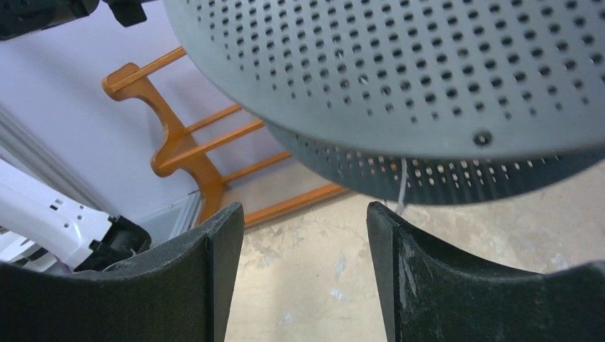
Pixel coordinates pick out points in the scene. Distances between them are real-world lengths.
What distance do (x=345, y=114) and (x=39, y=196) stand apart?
0.456 m

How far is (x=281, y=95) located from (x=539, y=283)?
66 millimetres

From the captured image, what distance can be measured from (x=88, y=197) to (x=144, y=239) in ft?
1.293

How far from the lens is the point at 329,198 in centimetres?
51.7

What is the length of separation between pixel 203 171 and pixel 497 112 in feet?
2.039

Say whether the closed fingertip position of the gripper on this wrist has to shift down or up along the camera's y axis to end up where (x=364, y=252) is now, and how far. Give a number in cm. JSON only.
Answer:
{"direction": "down", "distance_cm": 8.4}

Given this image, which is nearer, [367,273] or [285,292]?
[367,273]

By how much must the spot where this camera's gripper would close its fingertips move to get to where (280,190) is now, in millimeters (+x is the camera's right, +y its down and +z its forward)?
(-52, 12, 446)

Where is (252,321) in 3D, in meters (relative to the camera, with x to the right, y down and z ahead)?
(-0.072, 0.187, 0.397)

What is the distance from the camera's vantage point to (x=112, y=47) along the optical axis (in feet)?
1.852

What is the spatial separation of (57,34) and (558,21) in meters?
0.725

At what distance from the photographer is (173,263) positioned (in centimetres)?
7.5

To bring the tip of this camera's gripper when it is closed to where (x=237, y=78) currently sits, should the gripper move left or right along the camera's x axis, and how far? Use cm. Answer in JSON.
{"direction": "left", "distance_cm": 1.8}

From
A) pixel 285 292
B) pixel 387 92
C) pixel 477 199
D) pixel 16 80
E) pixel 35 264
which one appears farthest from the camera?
pixel 35 264

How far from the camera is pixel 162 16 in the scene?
542mm

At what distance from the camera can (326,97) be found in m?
0.076

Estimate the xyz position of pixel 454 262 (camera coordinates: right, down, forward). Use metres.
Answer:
(0.036, 0.021, 0.076)

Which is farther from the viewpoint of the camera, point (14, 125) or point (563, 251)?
point (14, 125)

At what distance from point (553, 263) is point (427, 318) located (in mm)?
311

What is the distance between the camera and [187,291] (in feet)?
0.264

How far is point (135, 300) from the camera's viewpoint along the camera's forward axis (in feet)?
0.185

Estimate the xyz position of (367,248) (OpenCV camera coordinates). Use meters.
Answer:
(0.078, 0.095, 0.406)

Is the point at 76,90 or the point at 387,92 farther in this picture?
the point at 76,90

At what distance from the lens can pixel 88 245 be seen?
39.1cm

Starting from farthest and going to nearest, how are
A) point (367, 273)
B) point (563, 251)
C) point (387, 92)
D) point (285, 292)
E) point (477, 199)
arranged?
point (285, 292) → point (367, 273) → point (563, 251) → point (477, 199) → point (387, 92)

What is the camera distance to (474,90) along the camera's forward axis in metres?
0.069

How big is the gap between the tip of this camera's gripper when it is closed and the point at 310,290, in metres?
0.278
